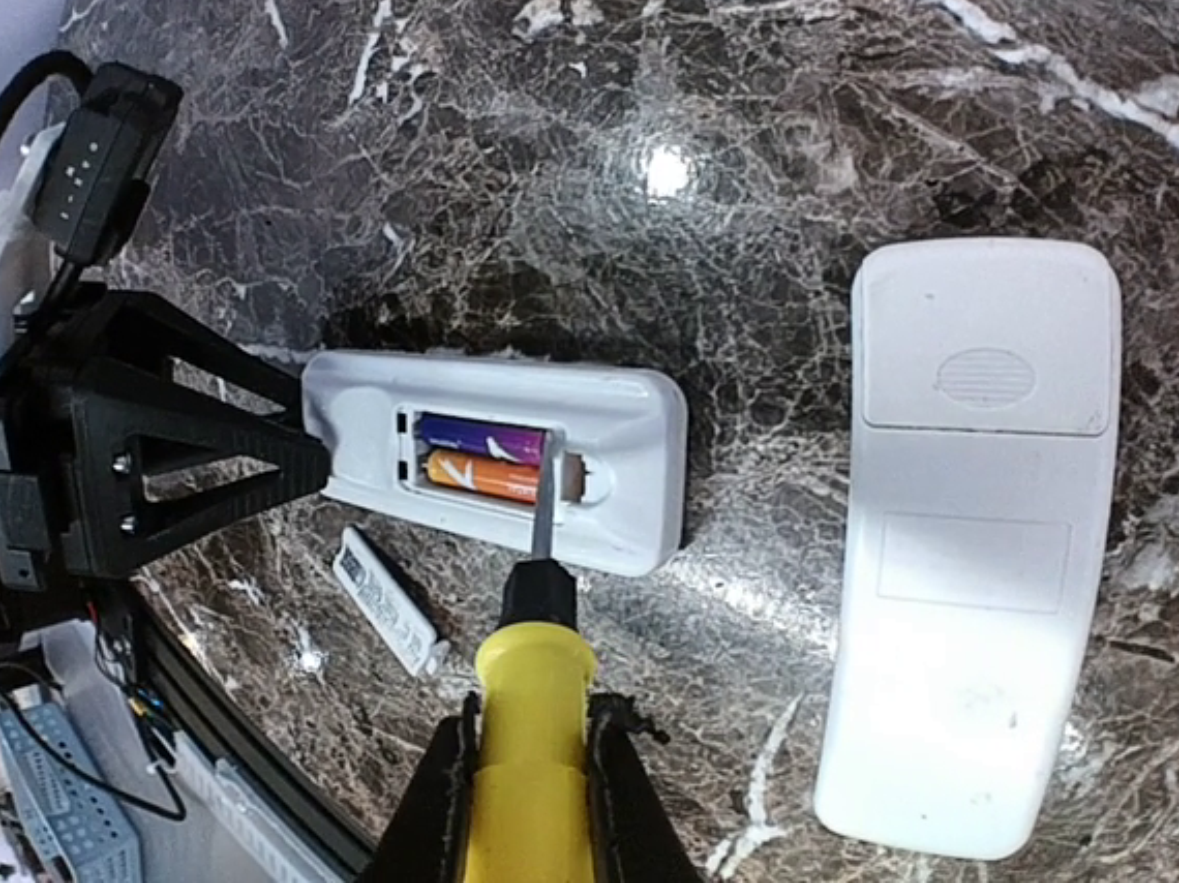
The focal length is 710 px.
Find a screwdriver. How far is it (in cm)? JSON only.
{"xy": [536, 664], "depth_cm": 9.8}
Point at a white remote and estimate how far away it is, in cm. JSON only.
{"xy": [987, 346], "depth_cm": 11.0}
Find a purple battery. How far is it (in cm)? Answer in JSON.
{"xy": [509, 443], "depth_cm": 17.5}
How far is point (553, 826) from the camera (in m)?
0.067
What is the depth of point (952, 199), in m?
0.124
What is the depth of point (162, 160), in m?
0.314
